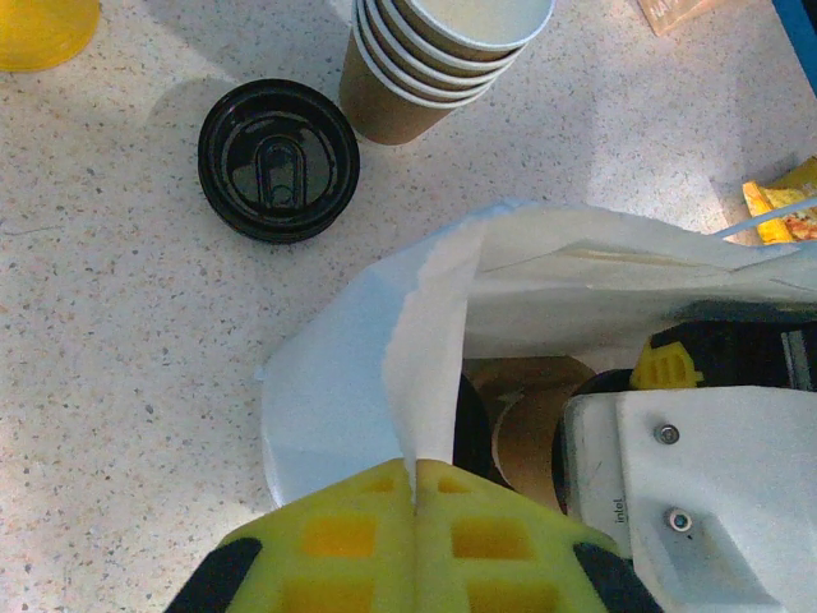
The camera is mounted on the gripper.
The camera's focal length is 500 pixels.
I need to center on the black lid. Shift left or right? Left
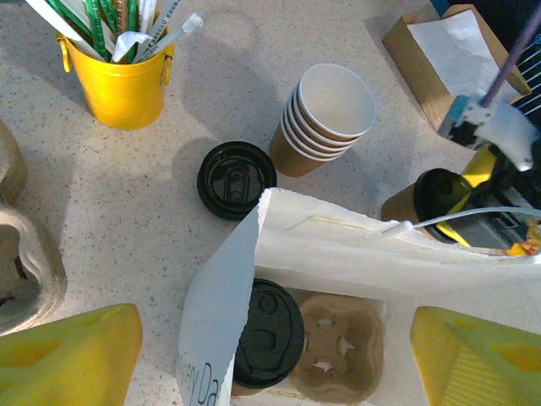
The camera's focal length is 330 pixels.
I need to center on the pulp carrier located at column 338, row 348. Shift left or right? Right
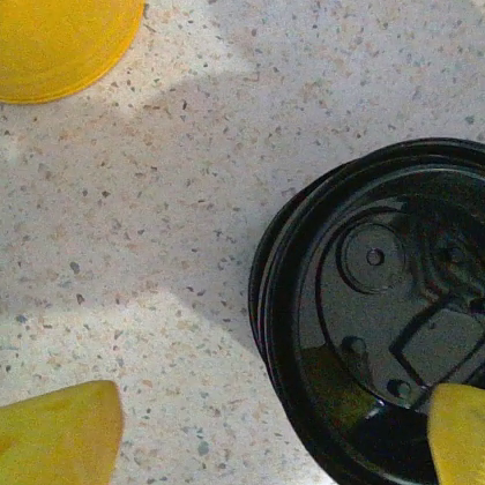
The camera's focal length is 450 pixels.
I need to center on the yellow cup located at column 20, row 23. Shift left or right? Left
